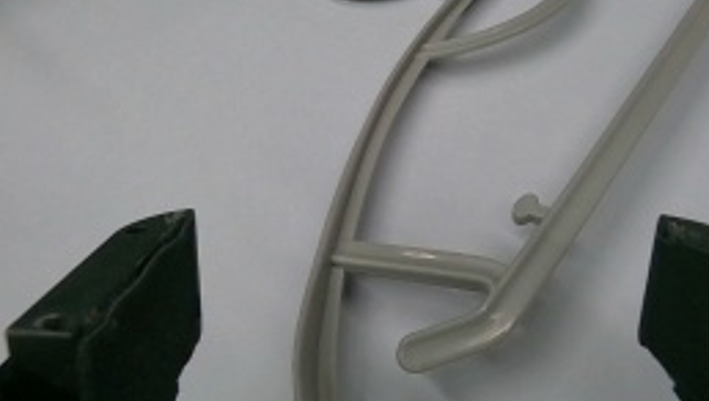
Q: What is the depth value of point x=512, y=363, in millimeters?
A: 164 mm
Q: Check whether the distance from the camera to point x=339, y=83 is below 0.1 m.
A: no
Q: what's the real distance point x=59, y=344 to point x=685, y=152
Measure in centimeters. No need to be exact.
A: 20 cm
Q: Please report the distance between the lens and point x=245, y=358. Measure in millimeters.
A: 176 mm
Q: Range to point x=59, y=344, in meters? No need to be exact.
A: 0.06 m
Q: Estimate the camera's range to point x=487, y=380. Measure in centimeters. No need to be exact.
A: 16 cm
